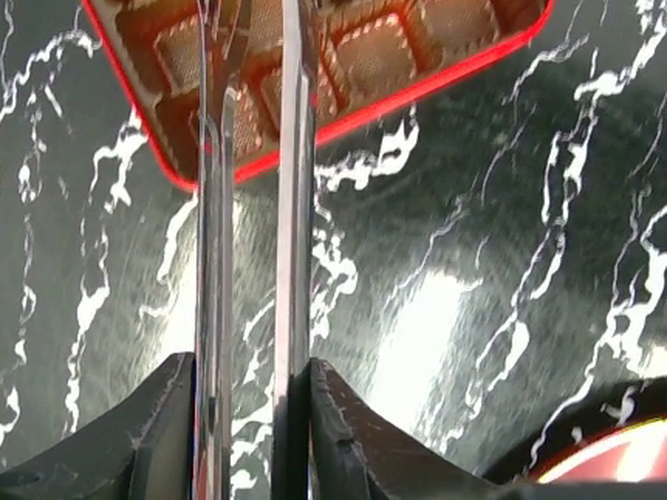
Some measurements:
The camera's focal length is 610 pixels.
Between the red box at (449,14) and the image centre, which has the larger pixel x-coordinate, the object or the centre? the object
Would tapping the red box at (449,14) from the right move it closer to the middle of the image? yes
